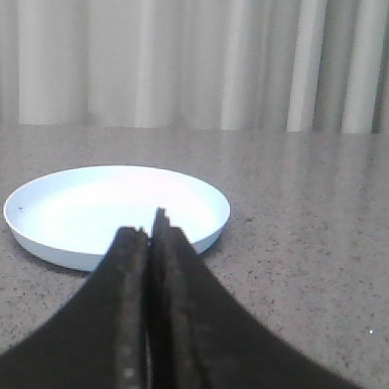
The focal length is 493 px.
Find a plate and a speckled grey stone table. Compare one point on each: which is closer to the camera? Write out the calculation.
Plate: at (118, 209), depth ≈ 45.1 cm
Speckled grey stone table: at (354, 262), depth ≈ 36.4 cm
Depths: 36.4 < 45.1
Answer: speckled grey stone table
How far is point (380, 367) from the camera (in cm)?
25.7
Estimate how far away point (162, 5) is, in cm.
71.2
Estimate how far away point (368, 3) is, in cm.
71.9
